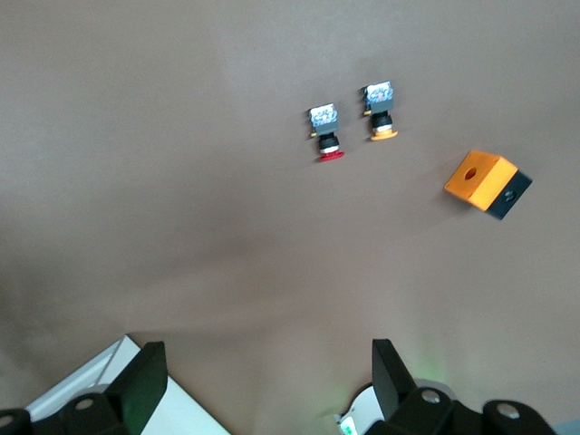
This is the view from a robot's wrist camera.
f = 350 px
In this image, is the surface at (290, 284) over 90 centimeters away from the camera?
no

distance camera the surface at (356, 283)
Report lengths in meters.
0.608 meters

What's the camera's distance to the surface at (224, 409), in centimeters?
66.9 centimeters

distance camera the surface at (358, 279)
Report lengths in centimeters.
60.5 centimeters

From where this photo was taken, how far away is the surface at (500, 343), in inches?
26.6 inches

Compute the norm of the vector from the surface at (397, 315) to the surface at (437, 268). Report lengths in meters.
0.112 meters

